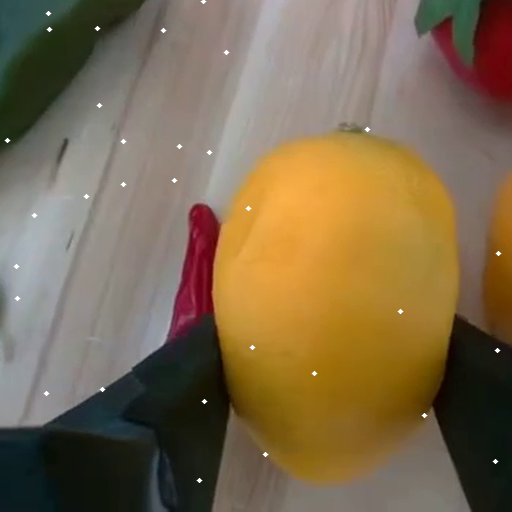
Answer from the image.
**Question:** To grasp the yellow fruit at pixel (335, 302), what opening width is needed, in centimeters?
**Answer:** 4.6 centimetres

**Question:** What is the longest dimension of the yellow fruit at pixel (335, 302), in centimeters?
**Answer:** 7.2 centimetres

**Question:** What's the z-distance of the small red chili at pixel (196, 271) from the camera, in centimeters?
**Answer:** 13.2 centimetres

